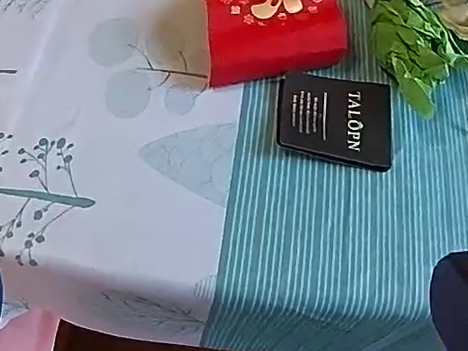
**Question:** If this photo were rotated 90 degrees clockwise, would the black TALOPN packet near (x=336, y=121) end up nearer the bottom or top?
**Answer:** bottom

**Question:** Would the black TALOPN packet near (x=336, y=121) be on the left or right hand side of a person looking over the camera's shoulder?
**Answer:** right

